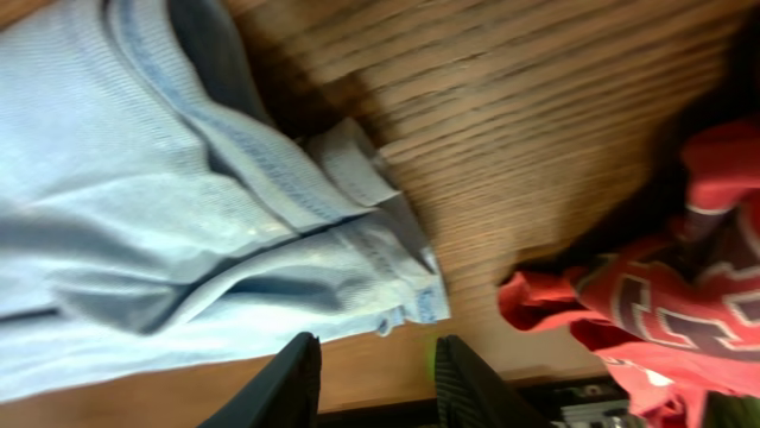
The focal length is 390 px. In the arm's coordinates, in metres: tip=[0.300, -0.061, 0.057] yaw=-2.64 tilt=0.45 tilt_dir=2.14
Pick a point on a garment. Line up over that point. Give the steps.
Garment: at (658, 307)
Where the gripper would land: (372, 174)
Error right in the picture ≈ 0.087 m
Error up in the picture ≈ -0.014 m
Picture right, in the arm's axes = (cos(yaw), sin(yaw)) = (cos(-2.64), sin(-2.64)) = (-0.877, -0.481)
Picture up, in the arm's axes = (-sin(yaw), cos(yaw)) = (0.481, -0.877)
Move = error right × picture right + error up × picture up = 0.087 × (-0.877, -0.481) + (-0.014) × (0.481, -0.877) = (-0.083, -0.030) m
Target = tip + move = (0.300, -0.061) + (-0.083, -0.030) = (0.217, -0.091) m
Length of the move = √((-0.083)² + (-0.030)²) = 0.088 m
Already lined up (within 0.02 m)? 0.088 ≥ 0.02, so no
